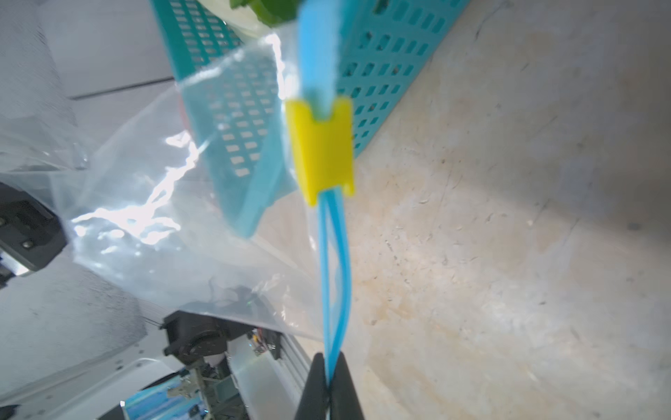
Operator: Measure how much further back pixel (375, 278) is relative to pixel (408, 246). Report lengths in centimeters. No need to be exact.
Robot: Taking pixel (408, 246) as the reference, pixel (375, 278) is farther away by 3 centimetres.
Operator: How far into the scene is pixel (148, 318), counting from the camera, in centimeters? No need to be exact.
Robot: From the viewpoint of this photo, pixel (148, 318) is 62 centimetres away.
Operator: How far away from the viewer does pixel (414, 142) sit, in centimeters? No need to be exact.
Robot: Looking through the camera, pixel (414, 142) is about 15 centimetres away.
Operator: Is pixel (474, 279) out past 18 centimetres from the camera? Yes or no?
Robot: No.
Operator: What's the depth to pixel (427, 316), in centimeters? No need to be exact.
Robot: The scene depth at pixel (427, 316) is 17 centimetres.
